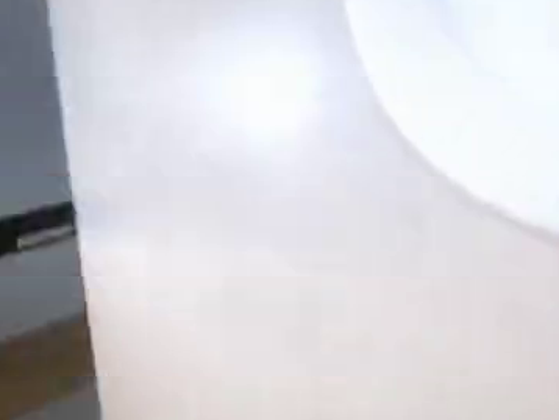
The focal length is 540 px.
Give the depth of the spot at pixel column 414, row 306 relative to the camera. No need to be exact.
Answer: About 22 centimeters
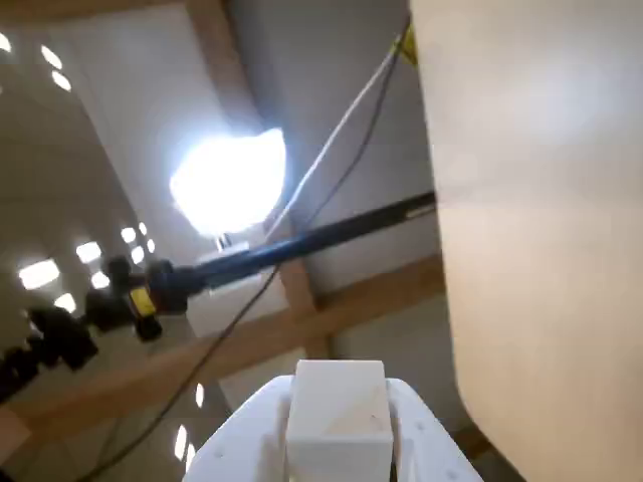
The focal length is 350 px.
Give the depth of the spot at pixel column 519, row 453 relative to the camera. No need to be exact.
Answer: About 38 centimeters
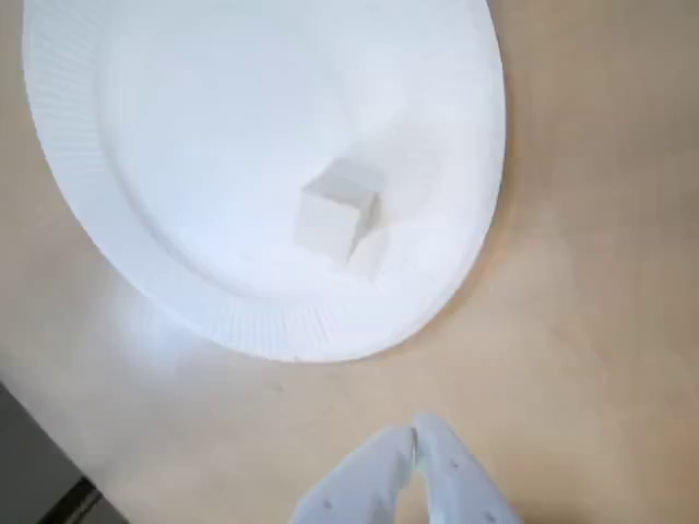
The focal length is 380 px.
Give the depth of the spot at pixel column 457, row 413 relative to the camera. No need to be exact.
Answer: About 19 centimeters
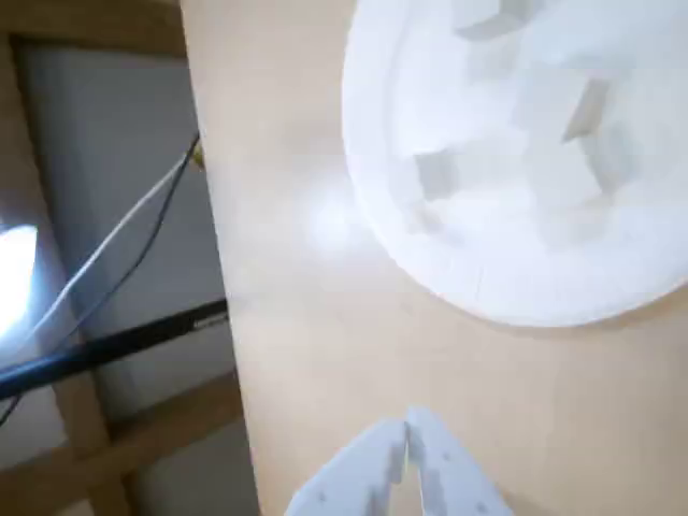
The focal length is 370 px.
Give the depth of the spot at pixel column 547, row 406 relative to the camera. No need to be exact.
Answer: About 18 centimeters
